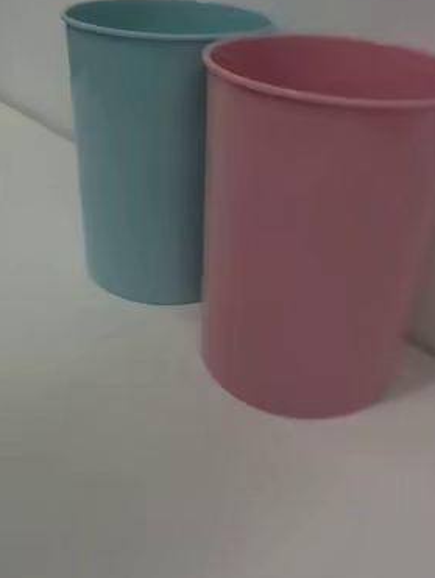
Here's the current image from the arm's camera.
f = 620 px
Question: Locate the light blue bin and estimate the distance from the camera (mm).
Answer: <144, 165>, 452 millimeters

